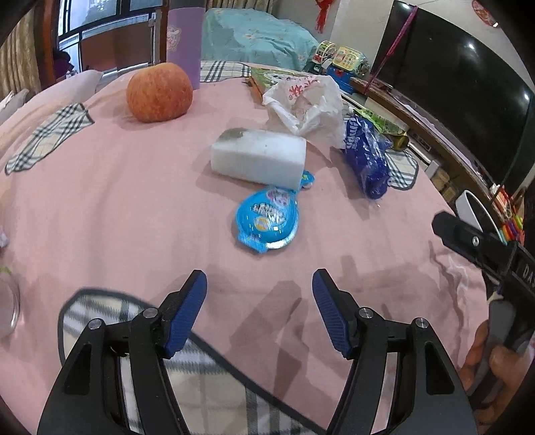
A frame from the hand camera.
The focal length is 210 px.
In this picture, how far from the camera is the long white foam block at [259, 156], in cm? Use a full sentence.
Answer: The estimated depth of the long white foam block at [259, 156] from the camera is 15.7 cm.
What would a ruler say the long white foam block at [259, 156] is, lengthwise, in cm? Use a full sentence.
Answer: Tip to tip, the long white foam block at [259, 156] measures about 7.6 cm.
